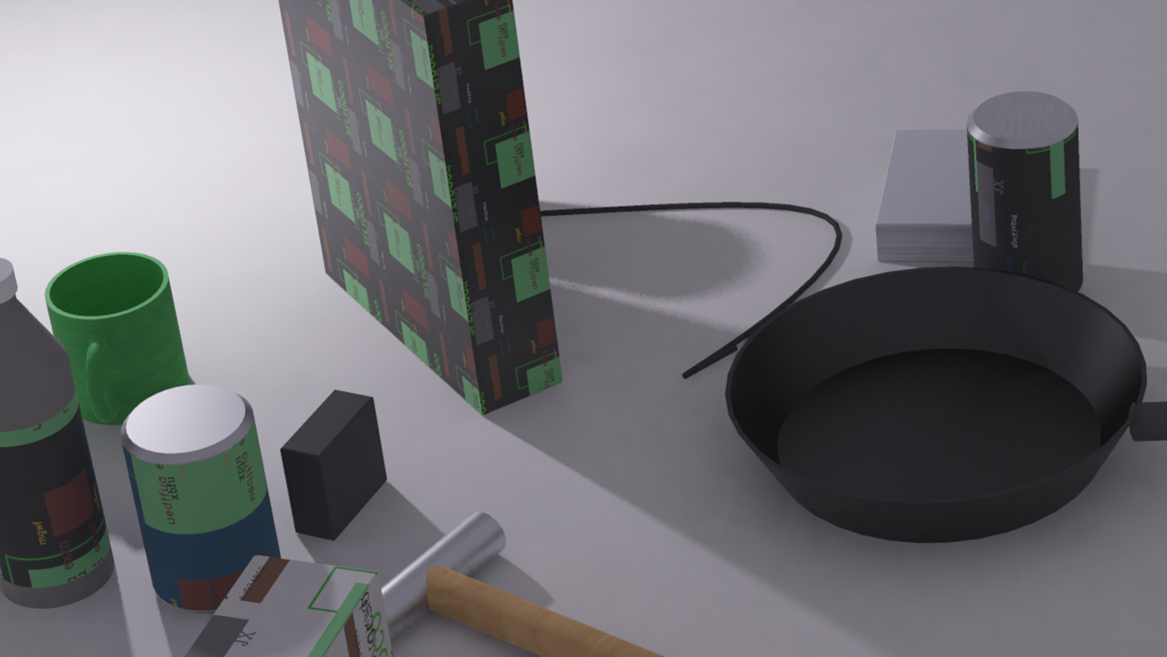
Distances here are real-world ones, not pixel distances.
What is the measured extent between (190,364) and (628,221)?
0.993 feet

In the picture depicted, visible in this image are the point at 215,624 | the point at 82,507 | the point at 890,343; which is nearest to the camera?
the point at 215,624

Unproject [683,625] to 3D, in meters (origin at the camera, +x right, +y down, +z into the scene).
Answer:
(0.054, 0.162, 1.862)

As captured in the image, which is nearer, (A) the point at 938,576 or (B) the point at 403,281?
(A) the point at 938,576

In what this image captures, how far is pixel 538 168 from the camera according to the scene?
90.26 inches

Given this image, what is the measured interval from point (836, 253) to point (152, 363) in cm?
43.4

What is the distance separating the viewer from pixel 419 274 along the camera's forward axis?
205.8cm

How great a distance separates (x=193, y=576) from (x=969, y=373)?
1.563ft

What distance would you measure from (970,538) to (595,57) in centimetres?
63.7

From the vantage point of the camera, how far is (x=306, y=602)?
1.80 metres

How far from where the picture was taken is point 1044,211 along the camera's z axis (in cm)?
204.0

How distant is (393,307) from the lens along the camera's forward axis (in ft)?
6.95

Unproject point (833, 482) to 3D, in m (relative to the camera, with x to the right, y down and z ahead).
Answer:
(0.143, 0.088, 1.951)

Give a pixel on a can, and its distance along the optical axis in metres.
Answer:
(198, 492), 1.867 metres

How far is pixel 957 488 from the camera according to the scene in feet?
6.34

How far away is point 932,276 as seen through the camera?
2052mm

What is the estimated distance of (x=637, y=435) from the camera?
6.621 feet

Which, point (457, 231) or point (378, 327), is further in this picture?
point (378, 327)
